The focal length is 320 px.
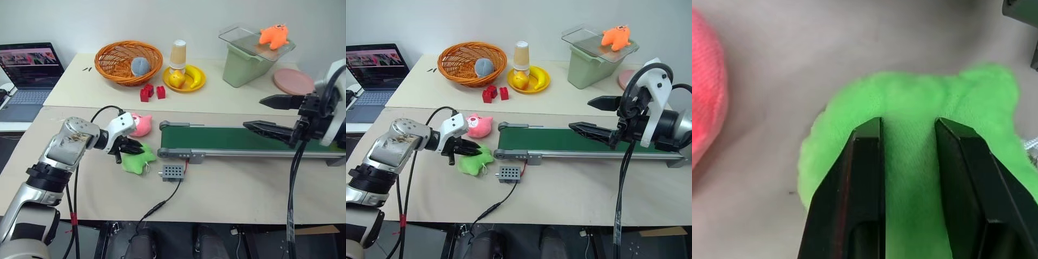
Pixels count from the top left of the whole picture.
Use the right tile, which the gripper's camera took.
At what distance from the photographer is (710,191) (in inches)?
5.16

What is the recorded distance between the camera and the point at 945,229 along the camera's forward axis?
0.091 meters

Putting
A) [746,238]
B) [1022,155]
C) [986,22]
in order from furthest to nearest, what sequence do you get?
[986,22] > [746,238] > [1022,155]

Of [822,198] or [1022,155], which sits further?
[1022,155]

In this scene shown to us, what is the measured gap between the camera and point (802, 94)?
0.465 ft

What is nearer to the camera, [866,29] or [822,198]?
[822,198]

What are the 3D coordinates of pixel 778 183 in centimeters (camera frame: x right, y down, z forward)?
(-3.4, 2.2, 13.2)

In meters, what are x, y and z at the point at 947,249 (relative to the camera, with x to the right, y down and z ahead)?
(0.023, 0.033, 0.089)

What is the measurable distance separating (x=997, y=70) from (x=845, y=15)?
76 millimetres

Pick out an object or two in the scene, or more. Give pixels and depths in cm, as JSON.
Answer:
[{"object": "green plush", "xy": [979, 96], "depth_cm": 10.9}]

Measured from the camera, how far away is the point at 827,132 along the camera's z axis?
105 millimetres

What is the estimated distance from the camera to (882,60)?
14.7 cm

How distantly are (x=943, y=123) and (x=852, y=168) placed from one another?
0.038 metres

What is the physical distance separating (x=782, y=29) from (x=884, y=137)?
82 mm

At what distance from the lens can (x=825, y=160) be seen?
10.2 centimetres

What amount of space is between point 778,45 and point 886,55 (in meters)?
0.050

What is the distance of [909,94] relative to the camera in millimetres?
106

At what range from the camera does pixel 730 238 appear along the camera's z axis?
0.418 ft
